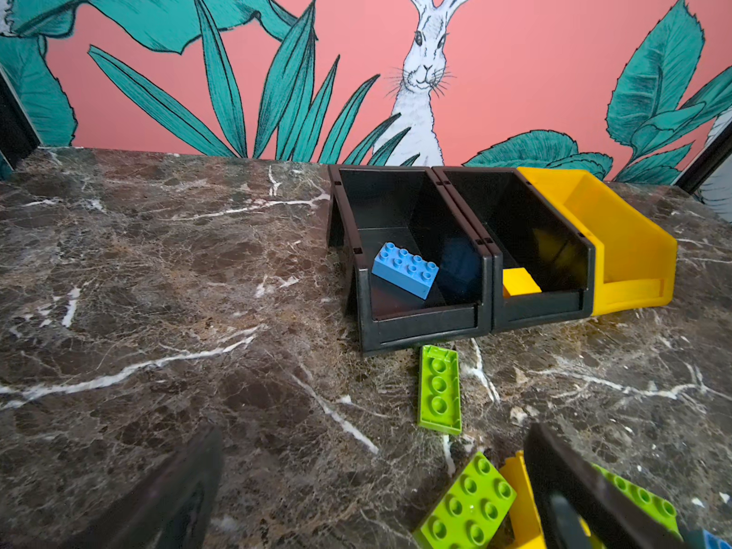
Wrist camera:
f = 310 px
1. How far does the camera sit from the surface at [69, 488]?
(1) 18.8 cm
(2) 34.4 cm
(1) 18.8 cm
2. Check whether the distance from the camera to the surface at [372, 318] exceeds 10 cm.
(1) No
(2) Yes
(2) Yes
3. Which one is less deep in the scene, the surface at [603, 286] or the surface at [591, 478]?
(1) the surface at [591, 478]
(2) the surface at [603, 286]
(1) the surface at [591, 478]
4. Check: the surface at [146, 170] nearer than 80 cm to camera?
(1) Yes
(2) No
(1) Yes
